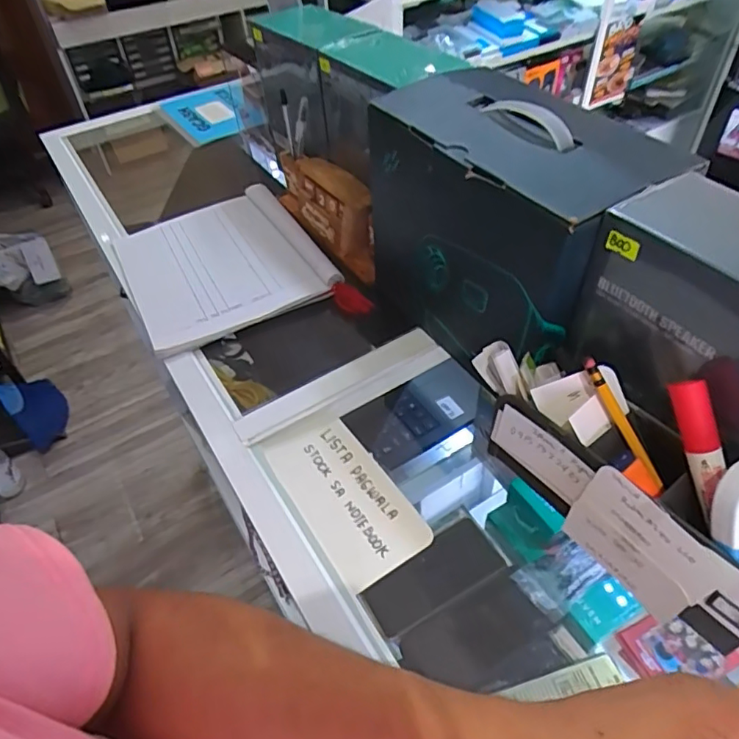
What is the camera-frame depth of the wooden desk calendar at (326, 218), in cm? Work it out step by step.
Edge pixels: (279, 155), (373, 260)
Real size across the view ≈ 17.5 cm
Size in pixels = √((373 - 279)² + (260 - 155)²) = 141 px
Focal length ≈ 540 px
Depth = focal length · real size / size in pixels = 540 · 17.5 / 141 = 67.0 cm
